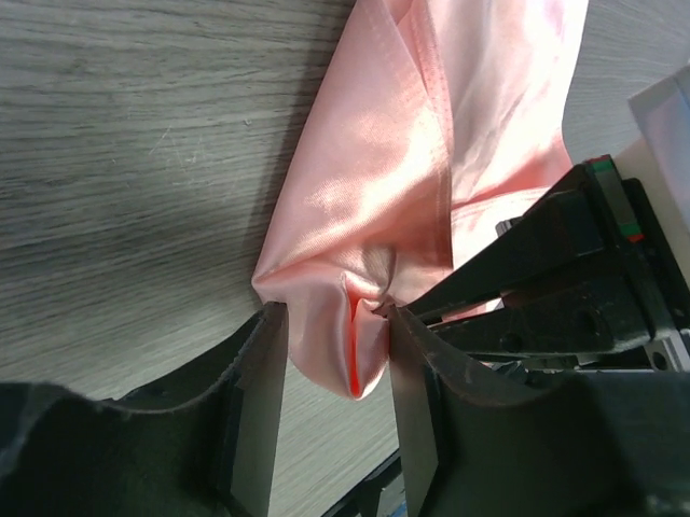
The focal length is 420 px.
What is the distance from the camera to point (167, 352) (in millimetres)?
145

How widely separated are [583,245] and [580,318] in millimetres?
23

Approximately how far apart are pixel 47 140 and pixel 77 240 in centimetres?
2.6

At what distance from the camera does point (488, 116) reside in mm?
233

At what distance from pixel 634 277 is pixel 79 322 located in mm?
165

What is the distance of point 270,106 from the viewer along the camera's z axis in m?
0.138

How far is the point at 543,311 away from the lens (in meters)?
0.144

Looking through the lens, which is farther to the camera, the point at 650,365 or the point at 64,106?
the point at 650,365

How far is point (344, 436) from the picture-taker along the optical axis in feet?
0.869

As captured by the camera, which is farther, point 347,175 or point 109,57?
point 347,175

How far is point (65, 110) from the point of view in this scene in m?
0.099

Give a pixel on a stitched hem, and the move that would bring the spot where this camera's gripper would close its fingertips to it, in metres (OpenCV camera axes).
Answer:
[436,129], offset (0.040, -0.071, 0.022)

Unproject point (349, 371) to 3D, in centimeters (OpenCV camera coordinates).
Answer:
(0.1, 4.3, 16.4)

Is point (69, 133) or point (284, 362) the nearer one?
point (69, 133)

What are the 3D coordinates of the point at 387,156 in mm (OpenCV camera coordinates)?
(16, -41, 166)

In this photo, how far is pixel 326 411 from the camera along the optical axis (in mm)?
237

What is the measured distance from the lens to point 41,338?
11.4 cm

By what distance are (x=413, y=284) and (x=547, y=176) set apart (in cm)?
16.4
